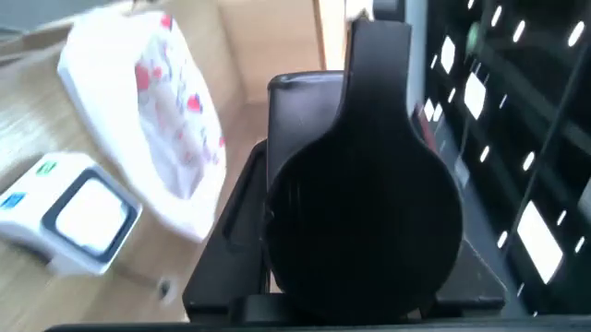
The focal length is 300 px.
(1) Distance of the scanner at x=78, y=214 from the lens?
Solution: Approximately 299 millimeters.
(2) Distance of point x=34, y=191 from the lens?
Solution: Approximately 274 millimeters.
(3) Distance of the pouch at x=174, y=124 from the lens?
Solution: Approximately 539 millimeters.
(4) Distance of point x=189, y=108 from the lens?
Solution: Approximately 513 millimeters.
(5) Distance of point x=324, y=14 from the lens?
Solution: Approximately 775 millimeters.
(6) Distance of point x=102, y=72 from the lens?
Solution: Approximately 351 millimeters.
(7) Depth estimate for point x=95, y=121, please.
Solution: Approximately 380 millimeters.
